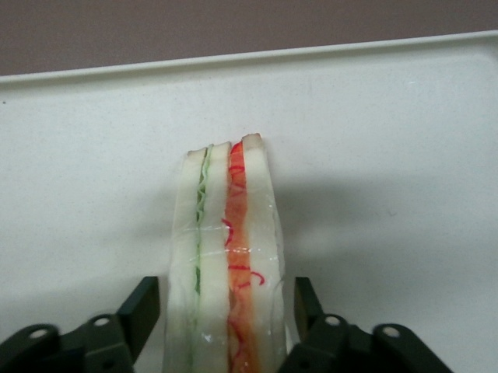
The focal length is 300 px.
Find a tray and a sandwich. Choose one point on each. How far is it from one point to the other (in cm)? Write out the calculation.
Tray: pixel (389, 116), depth: about 19.2 cm
Sandwich: pixel (226, 256), depth: about 12.3 cm
Offset in the image plane: about 12.4 cm
Depth offset = 19.2 - 12.3 = 6.9 cm
Straight-line distance = sqrt(offset in the image plane^2 + depth offset^2) = sqrt(12.4^2 + 6.9^2) = 14.2 cm
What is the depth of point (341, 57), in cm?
18.7
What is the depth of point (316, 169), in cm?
19.1
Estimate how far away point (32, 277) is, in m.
0.182
